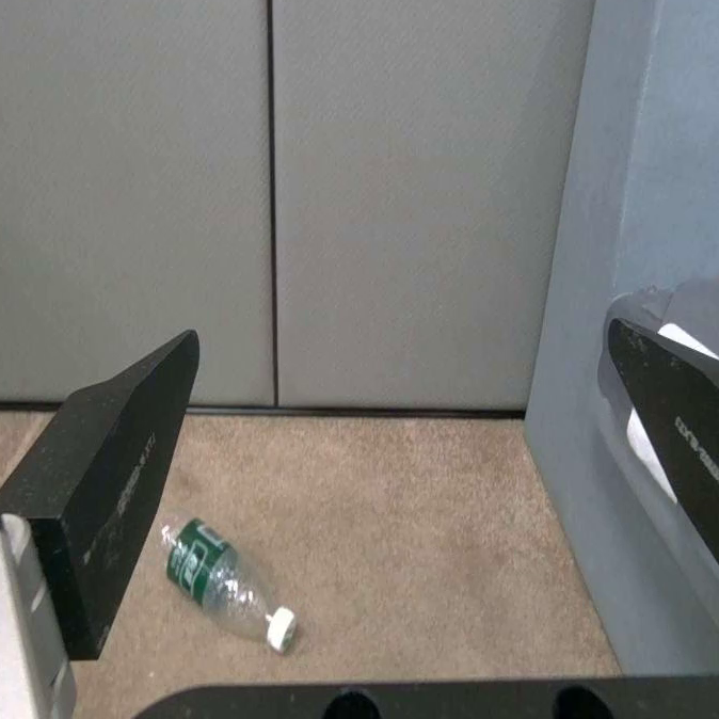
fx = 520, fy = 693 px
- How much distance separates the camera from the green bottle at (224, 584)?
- approx. 554 millimetres
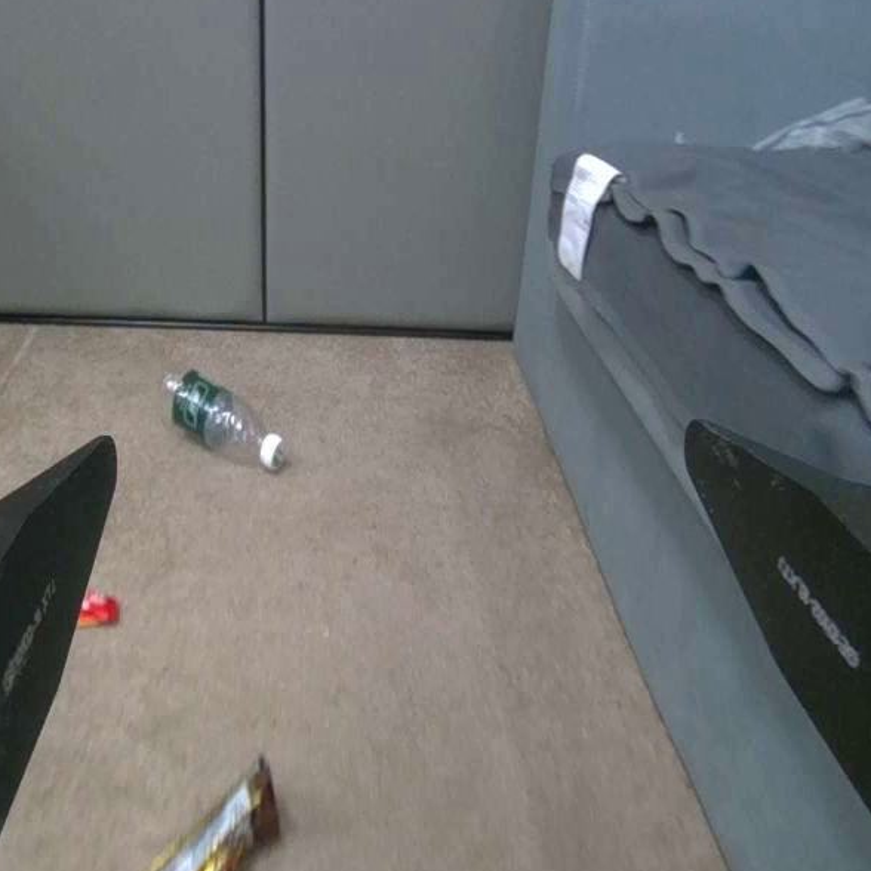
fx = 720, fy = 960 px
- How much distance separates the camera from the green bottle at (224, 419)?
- approx. 896 millimetres
